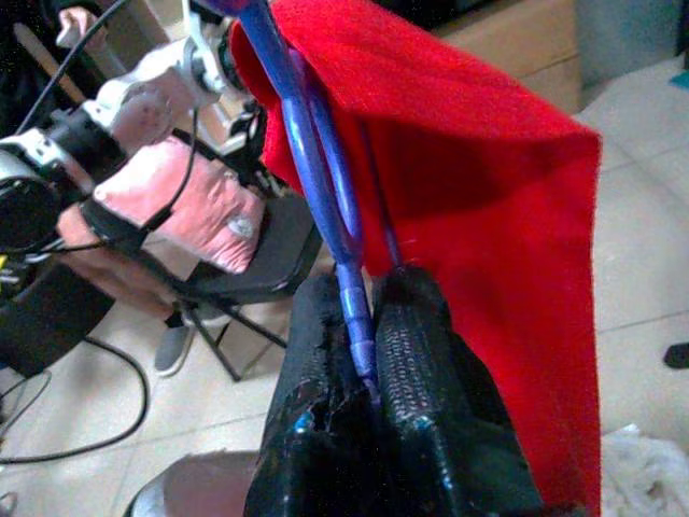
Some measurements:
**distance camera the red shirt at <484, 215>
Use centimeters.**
around 14 centimeters

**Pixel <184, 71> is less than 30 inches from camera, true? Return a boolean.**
true

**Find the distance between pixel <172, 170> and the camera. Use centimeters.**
around 92 centimeters

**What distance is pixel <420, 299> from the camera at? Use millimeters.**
around 77 millimeters

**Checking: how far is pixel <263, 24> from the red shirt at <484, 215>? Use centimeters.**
around 10 centimeters

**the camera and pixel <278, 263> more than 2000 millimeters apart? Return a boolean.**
false

